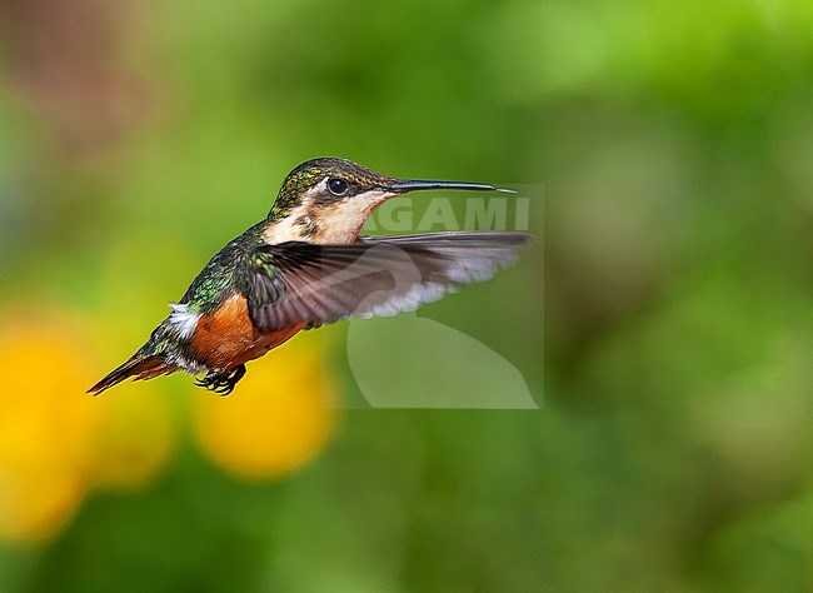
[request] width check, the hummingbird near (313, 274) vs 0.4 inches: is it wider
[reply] Yes
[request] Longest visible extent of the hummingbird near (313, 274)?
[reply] 2.9 inches
